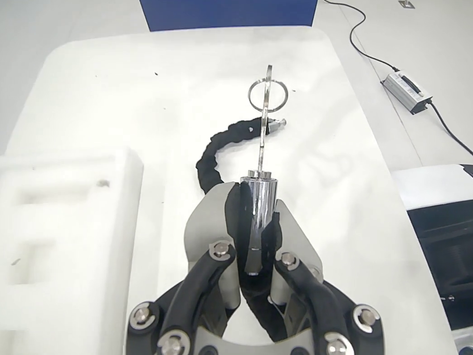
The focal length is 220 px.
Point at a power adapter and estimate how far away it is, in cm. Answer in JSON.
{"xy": [416, 99], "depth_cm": 114.7}
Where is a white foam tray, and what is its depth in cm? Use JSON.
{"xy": [57, 220], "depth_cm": 24.6}
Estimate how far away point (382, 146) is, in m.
1.106
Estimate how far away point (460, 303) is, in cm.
54.1
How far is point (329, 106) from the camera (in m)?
0.376
